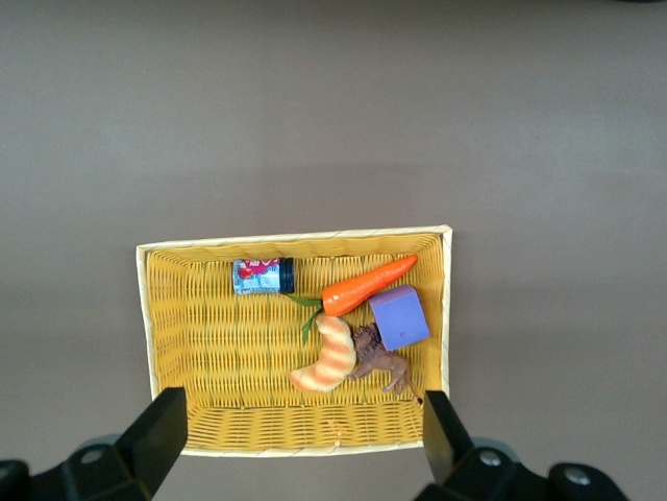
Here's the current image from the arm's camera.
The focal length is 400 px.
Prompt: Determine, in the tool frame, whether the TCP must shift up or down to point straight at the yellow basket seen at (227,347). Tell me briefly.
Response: Go down.

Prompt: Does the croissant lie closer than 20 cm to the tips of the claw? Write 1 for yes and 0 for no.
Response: 0

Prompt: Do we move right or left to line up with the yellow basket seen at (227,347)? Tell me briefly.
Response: Left, that's it.

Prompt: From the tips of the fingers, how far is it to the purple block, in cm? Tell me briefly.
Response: 36.6 cm in a straight line.

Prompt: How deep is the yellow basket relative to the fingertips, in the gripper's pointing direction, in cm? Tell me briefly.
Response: Around 39.7 cm forward.

